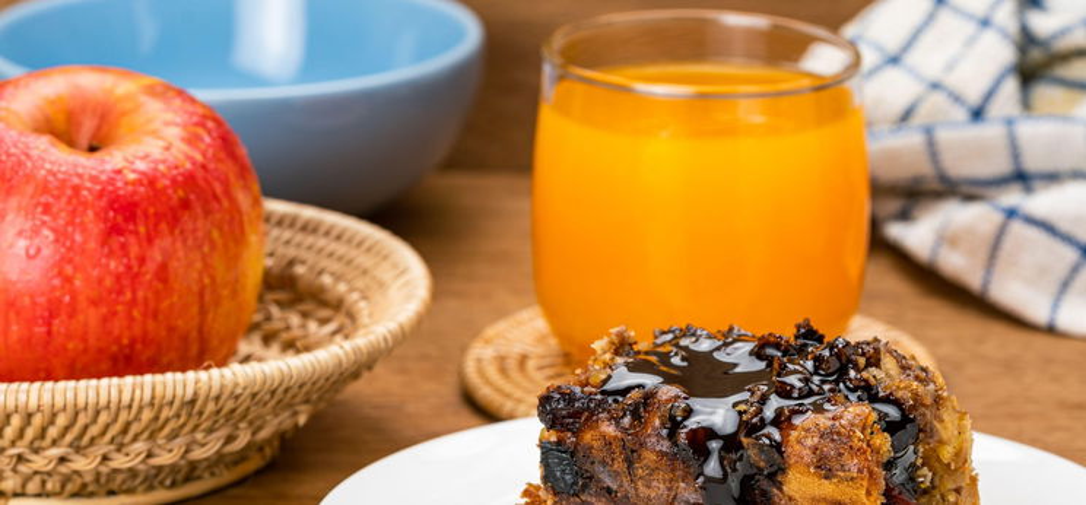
Operator: Compute the real length of the round woven coaster at (540, 359).
Robot: It's 0.107 m long.
Operator: teleop here, will the glass cup at (696, 177) fit between the pads at 0.04 m open? Reply YES or NO.
Robot: NO.
